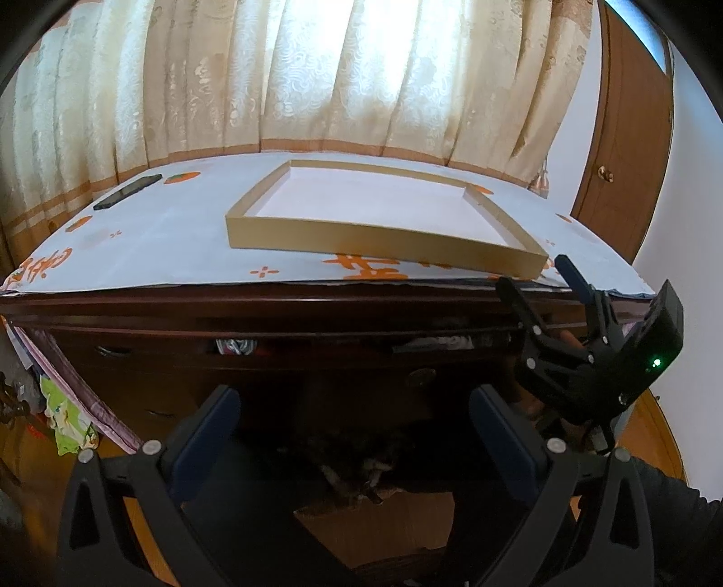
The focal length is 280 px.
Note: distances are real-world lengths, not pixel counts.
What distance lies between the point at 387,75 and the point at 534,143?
1.541 feet

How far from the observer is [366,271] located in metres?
0.195

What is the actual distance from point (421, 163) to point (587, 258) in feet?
1.556

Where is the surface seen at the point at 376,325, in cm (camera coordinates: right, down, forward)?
(1.7, 1.3, 20.9)

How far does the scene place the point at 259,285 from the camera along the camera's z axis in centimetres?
18.1

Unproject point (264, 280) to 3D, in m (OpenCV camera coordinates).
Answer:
(-0.059, -0.018, 0.175)

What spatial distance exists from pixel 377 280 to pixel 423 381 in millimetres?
110

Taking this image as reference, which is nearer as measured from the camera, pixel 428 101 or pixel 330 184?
pixel 330 184

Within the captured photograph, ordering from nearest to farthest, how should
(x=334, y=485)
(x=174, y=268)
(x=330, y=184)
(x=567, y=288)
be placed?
(x=174, y=268)
(x=567, y=288)
(x=330, y=184)
(x=334, y=485)

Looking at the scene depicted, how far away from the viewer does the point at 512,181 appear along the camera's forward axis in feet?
2.245

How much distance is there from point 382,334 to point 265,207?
0.194 m

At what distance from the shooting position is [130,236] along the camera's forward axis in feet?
0.730

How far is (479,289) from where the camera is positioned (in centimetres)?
20.7

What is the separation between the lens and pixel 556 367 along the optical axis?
0.135 meters

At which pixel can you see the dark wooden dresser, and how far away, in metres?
[316, 361], 0.219 metres

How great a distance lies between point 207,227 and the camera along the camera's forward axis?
0.241 m

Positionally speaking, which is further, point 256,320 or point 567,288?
point 567,288

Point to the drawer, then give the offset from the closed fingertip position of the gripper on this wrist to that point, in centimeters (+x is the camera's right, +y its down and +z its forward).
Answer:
(344,346), offset (-0.7, -0.4, 9.4)

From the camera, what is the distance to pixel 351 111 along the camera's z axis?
53.5 centimetres

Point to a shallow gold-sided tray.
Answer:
[375,226]
